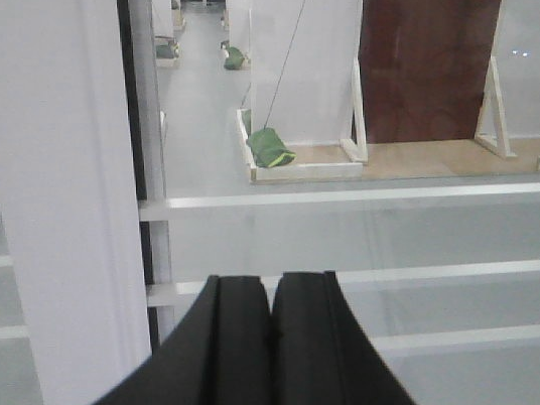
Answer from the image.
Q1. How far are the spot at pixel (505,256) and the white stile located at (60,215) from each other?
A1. 307 millimeters

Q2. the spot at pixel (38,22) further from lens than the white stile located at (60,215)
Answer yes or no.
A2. No

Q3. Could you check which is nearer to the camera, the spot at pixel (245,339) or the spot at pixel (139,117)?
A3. The spot at pixel (245,339)

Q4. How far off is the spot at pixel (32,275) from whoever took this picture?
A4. 318 millimeters

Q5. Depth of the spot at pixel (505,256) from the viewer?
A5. 366 millimeters

